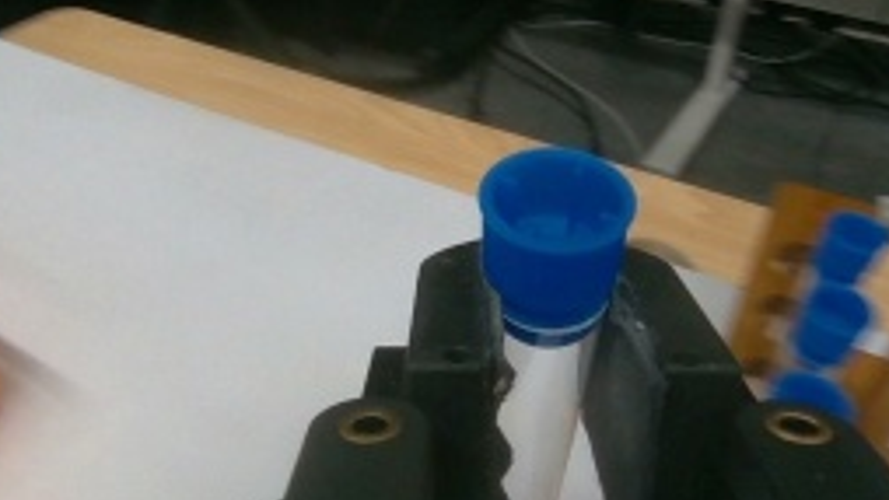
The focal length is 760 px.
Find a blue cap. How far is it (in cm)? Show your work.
Pixel: (554, 190)
Opposite edges: (558, 148), (558, 340)
Apparent size = 340 - 148 = 192 px
True size: about 1.9 cm
Distance = focal length * true size / apparent size = 760 * 1.9 / 192 = 7.5 cm
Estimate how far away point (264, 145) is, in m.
0.458
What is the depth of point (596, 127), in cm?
165.4
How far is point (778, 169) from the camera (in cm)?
152.3
